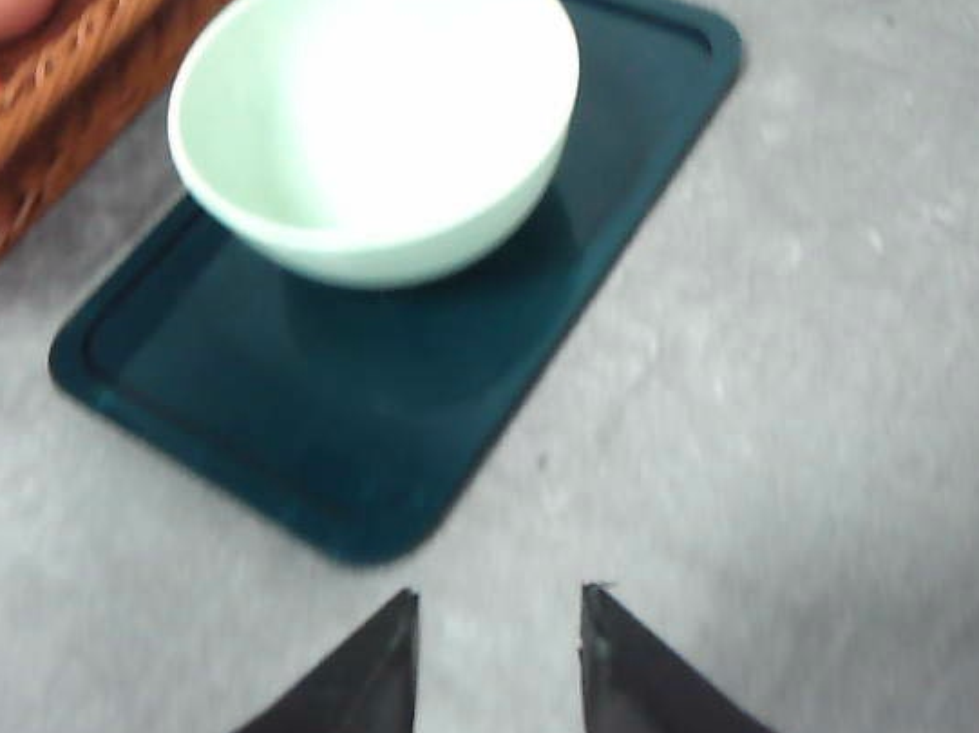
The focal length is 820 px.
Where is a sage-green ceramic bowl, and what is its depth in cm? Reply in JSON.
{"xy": [370, 131], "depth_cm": 31.8}
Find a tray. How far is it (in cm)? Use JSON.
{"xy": [346, 409], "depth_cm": 28.0}
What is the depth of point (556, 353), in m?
0.28
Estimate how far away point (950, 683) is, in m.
0.23
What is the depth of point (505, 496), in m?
0.27
